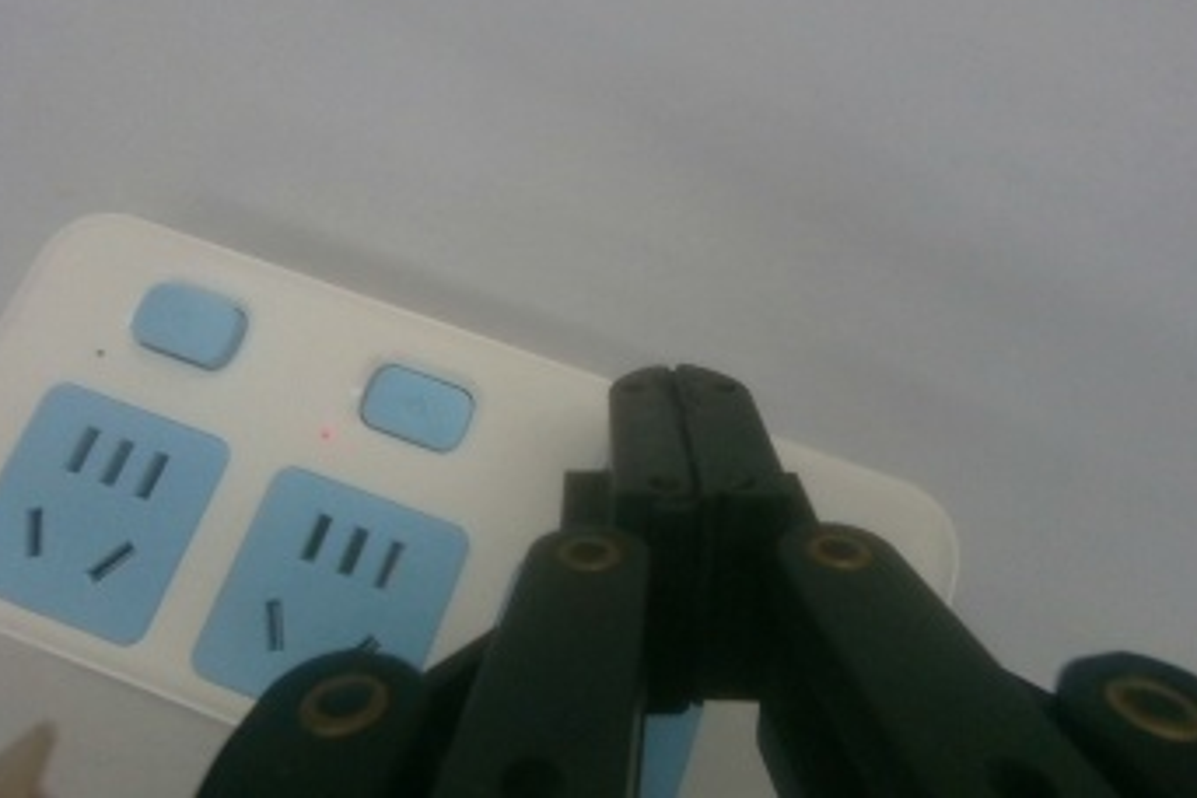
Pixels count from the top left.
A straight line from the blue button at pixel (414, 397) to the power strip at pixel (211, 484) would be 3.5 cm long.
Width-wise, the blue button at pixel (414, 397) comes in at 1.2 cm.
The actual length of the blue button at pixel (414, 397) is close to 1.8 cm.
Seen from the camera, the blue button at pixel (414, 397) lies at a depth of 12.8 cm.
